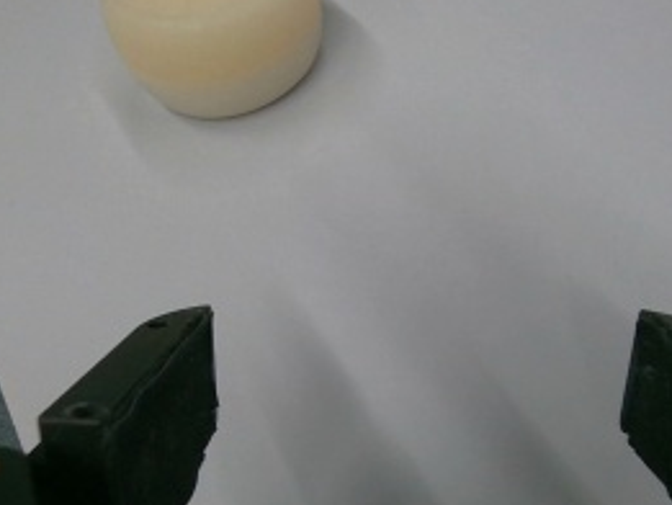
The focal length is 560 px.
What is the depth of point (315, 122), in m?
0.17
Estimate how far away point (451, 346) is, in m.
0.14
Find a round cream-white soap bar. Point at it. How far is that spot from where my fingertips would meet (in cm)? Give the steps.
Where the fingertips would meet: pixel (408, 328), depth: about 11.2 cm
Round cream-white soap bar: pixel (214, 45), depth: about 15.5 cm
Forward = object depth - fingertip depth = 15.5 - 11.2 = 4.3 cm
Right of the fingertips: about -5.0 cm
Down from the fingertips: about -7.6 cm
Straight-line distance = sqrt(forward^2 + right^2 + down^2) = sqrt(4.3^2 + (-5.0)^2 + (-7.6)^2) = 10.1 cm
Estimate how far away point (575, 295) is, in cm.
13.9
